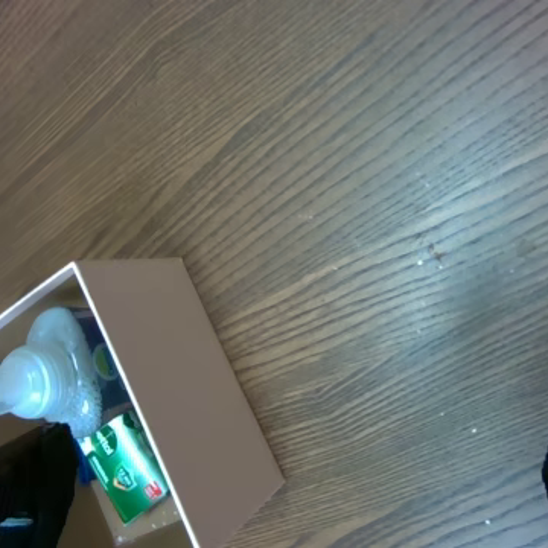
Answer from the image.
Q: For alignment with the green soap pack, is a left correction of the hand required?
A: yes
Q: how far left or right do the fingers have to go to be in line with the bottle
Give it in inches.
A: left by 5.9 inches
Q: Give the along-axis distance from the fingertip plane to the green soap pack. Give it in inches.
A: 8.7 inches
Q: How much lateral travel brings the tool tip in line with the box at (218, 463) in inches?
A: left by 2.1 inches
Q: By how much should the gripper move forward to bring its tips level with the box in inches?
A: 6.2 inches
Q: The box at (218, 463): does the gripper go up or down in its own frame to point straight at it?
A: down
